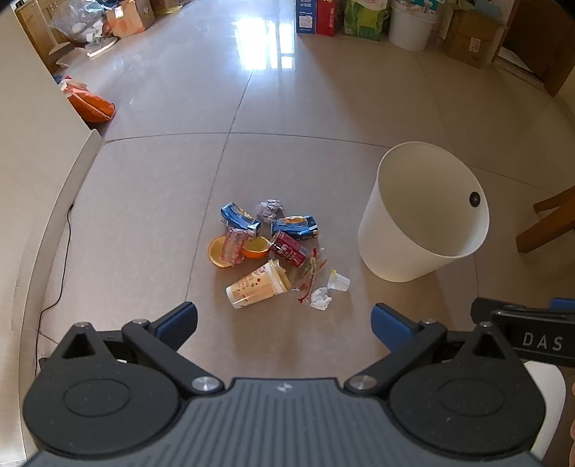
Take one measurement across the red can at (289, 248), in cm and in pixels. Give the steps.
Actual span ≈ 8.7 cm
Opposite edges: (272, 237), (305, 260)
Span in the image = √((305 - 272)² + (260 - 237)²) = 40 px
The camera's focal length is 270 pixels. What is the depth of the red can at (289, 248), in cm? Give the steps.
Distance from the camera = focal length · actual span / span in the image = 270 · 8.7 / 40 = 58.7 cm
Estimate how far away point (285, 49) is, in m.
1.068
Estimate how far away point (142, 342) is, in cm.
7.7
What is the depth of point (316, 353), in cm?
56.0
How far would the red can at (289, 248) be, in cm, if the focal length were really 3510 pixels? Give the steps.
Distance from the camera = focal length · actual span / span in the image = 3510 · 8.7 / 40 = 763.4 cm
